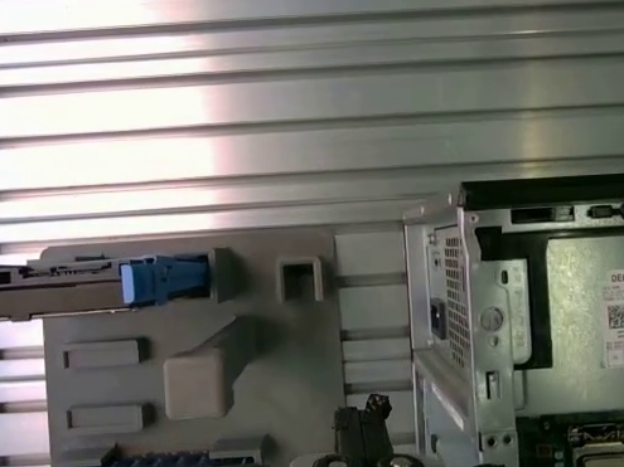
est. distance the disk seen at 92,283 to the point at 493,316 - 0.17 metres
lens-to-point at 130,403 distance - 0.36 metres
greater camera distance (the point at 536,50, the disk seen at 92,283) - The point at 536,50
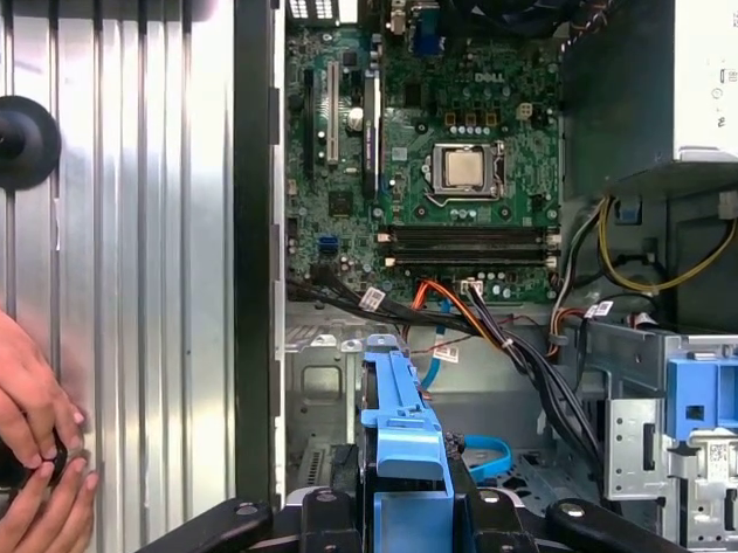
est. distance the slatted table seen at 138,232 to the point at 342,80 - 0.23 metres
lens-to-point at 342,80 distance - 0.41 metres
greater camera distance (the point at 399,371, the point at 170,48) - The point at 170,48
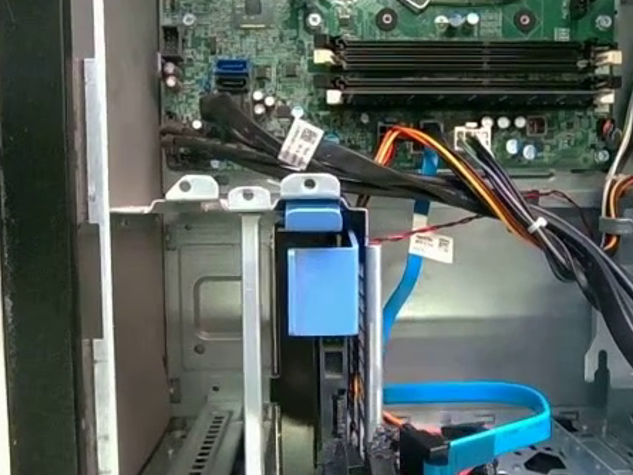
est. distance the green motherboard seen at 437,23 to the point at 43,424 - 0.26 metres
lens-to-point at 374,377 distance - 0.18 metres
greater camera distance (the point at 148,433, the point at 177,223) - The point at 177,223
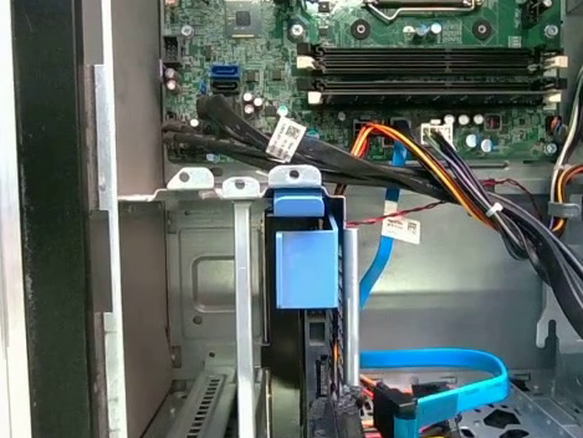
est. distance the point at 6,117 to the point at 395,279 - 0.27 metres
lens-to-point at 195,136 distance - 0.25 metres
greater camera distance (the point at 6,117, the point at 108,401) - The point at 6,117
